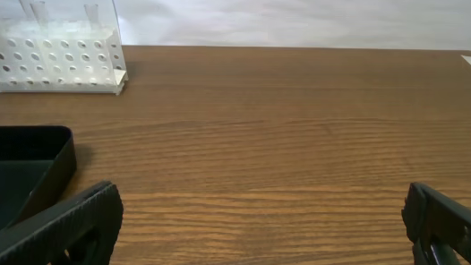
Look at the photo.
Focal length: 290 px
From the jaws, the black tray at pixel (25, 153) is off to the left as seen in the photo.
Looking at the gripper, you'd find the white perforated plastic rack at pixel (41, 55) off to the left in this shot.
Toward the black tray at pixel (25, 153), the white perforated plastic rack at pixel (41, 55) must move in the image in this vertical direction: down.
